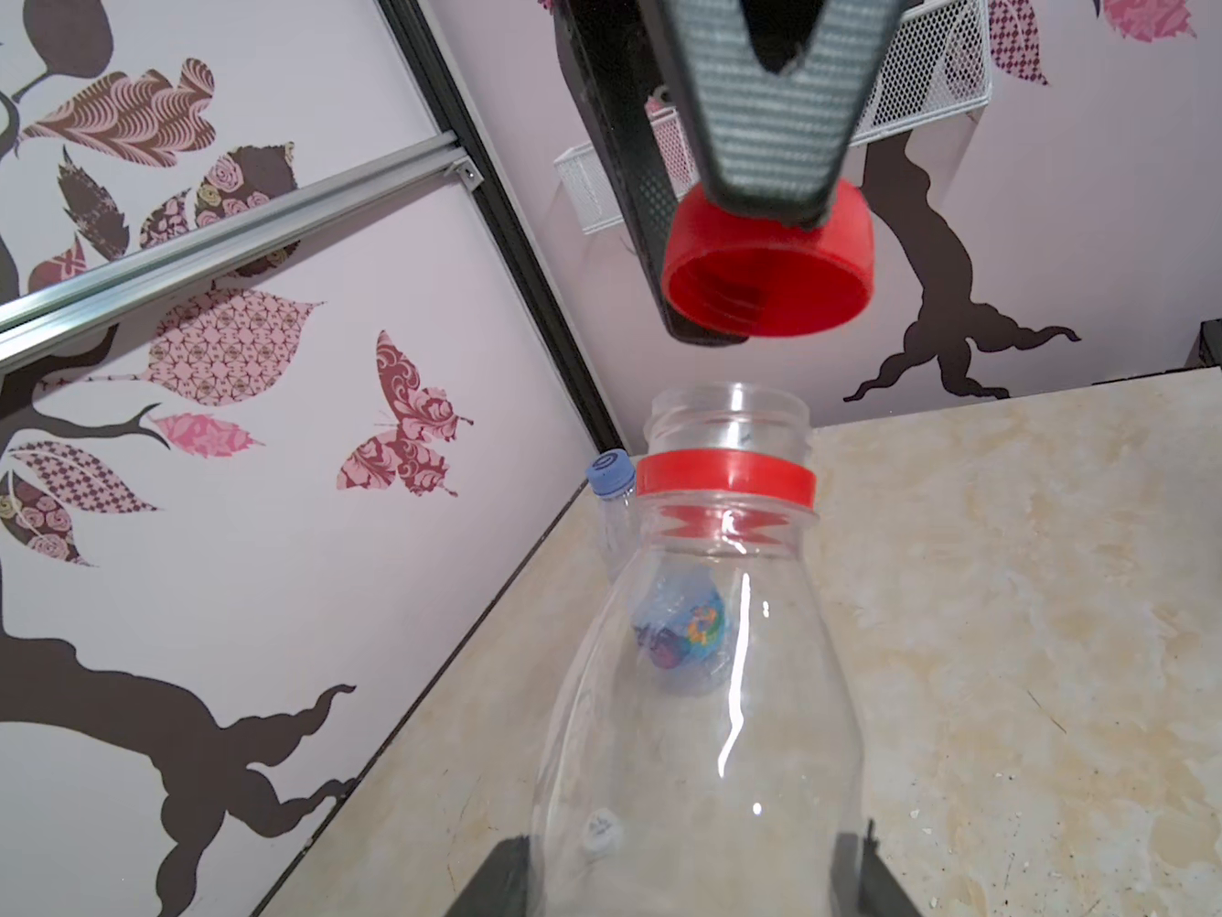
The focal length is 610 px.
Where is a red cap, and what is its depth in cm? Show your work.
Location: (754, 276)
Edges: (665, 261), (874, 257)
Apparent size = √((874 - 665)² + (261 - 257)²) = 209 px
Real size ≈ 2.9 cm
Depth = focal length · real size / apparent size = 610 · 2.9 / 209 = 8.5 cm
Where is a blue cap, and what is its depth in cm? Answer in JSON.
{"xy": [614, 470], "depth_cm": 41.4}
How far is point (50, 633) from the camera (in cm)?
45.5
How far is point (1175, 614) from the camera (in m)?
0.387
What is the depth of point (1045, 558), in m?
0.461
